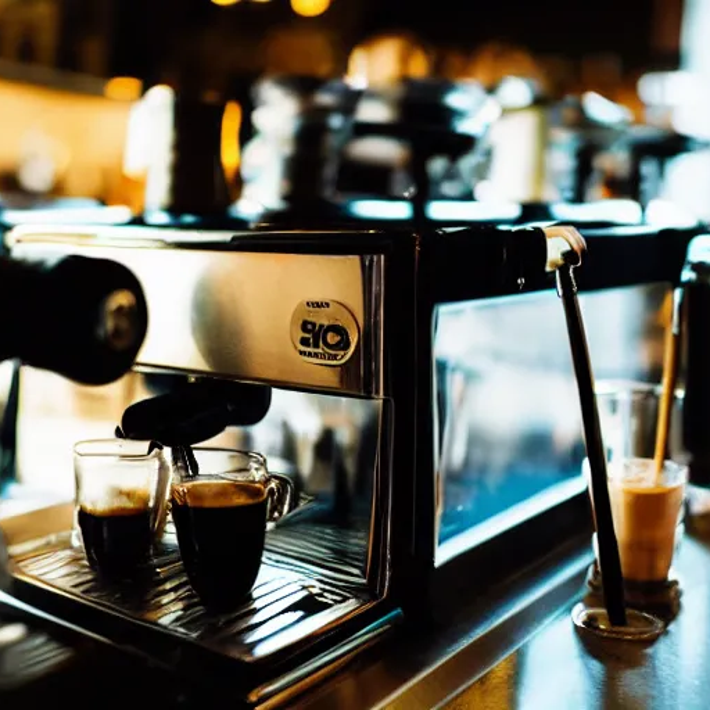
(1) What's the end-to-end length of the steam wand located at (585, 387)?
Solution: Approximately 22.2 centimetres.
(2) Do you know how wide the round logo badge is?
Solution: Approximately 3.8 centimetres.
(3) Estimate the camera's range to the steam wand located at (585, 387).
Solution: Approximately 80.6 centimetres.
(4) Can you tell how far the round logo badge is from the camera?
Solution: Approximately 78.8 centimetres.
